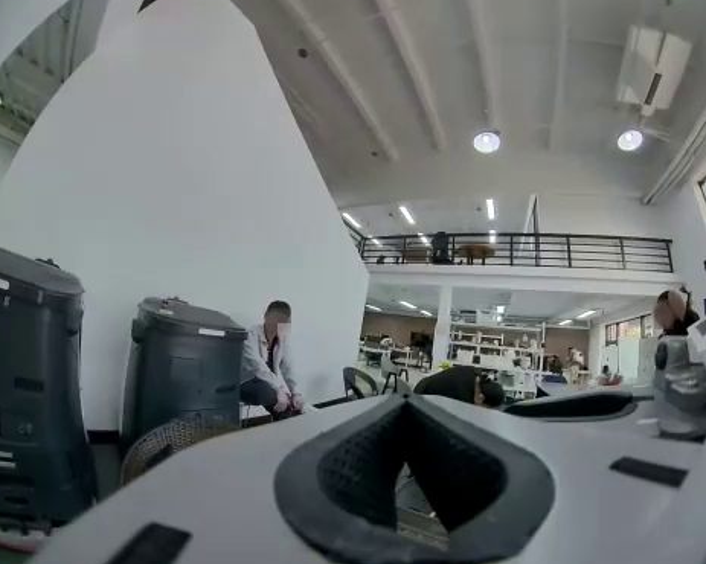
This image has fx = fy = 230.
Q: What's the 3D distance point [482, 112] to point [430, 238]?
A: 3.24 m
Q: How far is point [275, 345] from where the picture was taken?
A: 1.66 m
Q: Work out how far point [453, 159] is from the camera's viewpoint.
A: 5.05 m
